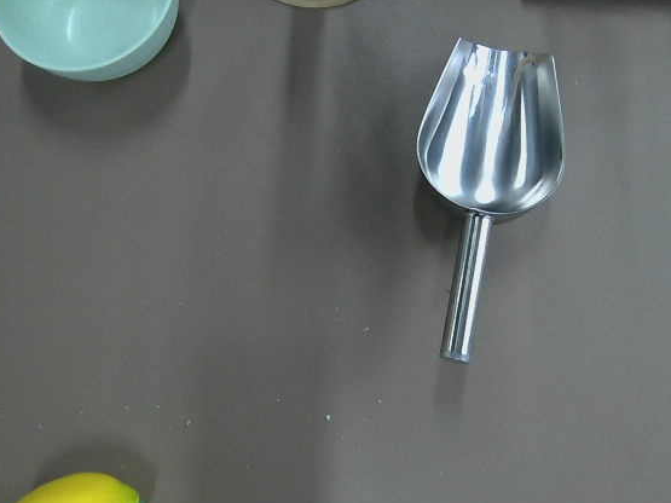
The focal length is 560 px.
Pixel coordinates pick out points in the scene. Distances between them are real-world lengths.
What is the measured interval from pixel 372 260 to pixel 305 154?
95mm

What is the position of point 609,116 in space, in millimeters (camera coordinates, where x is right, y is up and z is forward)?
(201, 99, 408)

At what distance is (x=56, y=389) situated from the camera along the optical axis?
39.7 centimetres

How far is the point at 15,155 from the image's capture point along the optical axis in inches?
16.90

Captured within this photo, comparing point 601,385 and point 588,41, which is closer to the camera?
point 601,385

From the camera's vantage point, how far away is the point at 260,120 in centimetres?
42.3

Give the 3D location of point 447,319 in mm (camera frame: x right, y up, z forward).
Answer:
(69, -42, 345)

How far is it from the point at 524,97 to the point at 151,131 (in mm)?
276

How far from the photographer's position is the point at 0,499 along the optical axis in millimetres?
386

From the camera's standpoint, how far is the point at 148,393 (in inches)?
15.47

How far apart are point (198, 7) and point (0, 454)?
0.362m

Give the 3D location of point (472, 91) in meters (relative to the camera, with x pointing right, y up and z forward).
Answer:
(0.097, 0.114, 0.396)

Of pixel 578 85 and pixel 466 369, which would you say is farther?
pixel 578 85

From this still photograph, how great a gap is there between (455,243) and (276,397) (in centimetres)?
16.6

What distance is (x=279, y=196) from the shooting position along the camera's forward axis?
412mm

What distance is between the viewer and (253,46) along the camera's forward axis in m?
0.434

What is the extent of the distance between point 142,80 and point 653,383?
0.430 m

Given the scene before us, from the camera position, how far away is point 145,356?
39.7 cm

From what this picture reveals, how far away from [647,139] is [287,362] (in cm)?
30.4

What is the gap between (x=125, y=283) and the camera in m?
0.407

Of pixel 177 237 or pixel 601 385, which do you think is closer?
pixel 601 385
